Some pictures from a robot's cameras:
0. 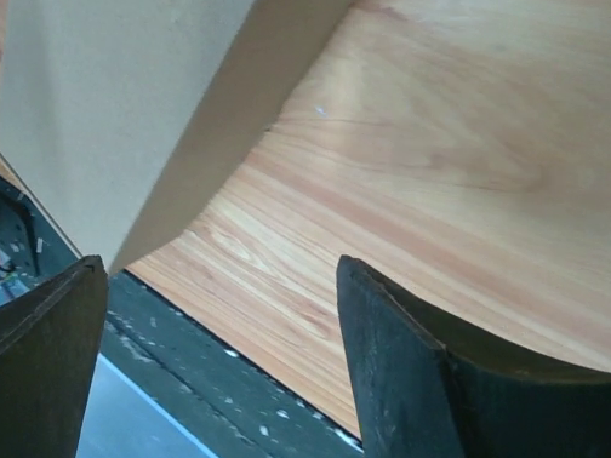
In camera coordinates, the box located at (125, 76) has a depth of 15.9 cm.
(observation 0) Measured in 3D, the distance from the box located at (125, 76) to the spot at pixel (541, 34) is 11.8 cm.
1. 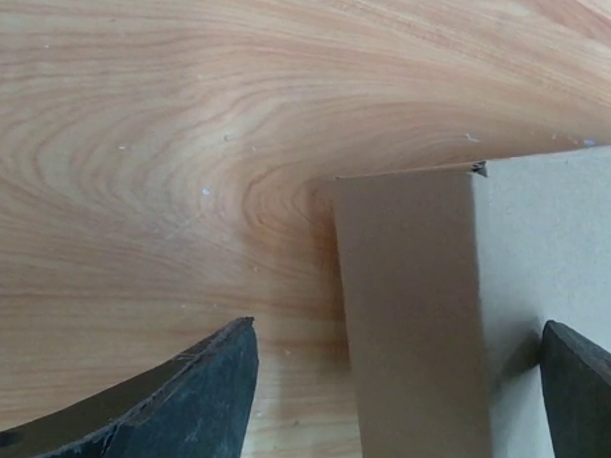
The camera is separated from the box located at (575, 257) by 15.2 cm.
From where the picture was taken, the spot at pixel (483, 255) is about 12.7 cm away.
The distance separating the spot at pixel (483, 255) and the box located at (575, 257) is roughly 4.3 cm.
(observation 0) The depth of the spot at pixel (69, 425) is 10.8 cm.
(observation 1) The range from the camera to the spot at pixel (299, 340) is 18.5 cm.
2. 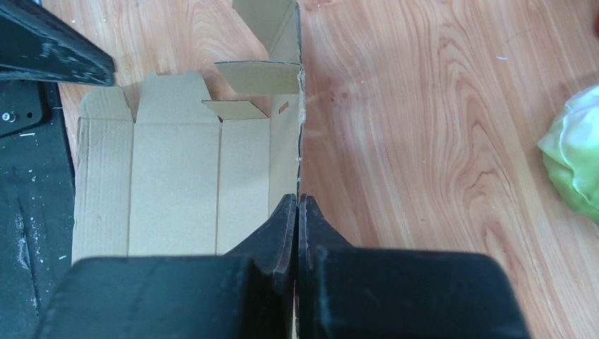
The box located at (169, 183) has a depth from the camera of 28.6 cm.
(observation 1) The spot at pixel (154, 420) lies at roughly 9.0 cm from the camera.
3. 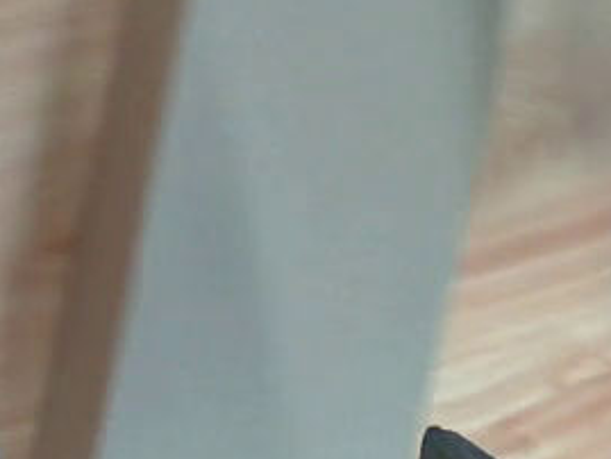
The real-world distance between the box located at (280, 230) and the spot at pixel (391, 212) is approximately 3.3 cm.
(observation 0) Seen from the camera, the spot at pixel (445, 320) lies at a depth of 10.1 cm.
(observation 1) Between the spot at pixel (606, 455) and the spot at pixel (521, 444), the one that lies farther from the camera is the spot at pixel (521, 444).
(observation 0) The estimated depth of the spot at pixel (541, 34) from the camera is 14.0 cm.
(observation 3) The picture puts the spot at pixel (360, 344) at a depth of 25.9 cm.
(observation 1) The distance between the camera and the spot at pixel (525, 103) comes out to 23.4 cm.
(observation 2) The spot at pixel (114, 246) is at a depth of 29.0 cm.
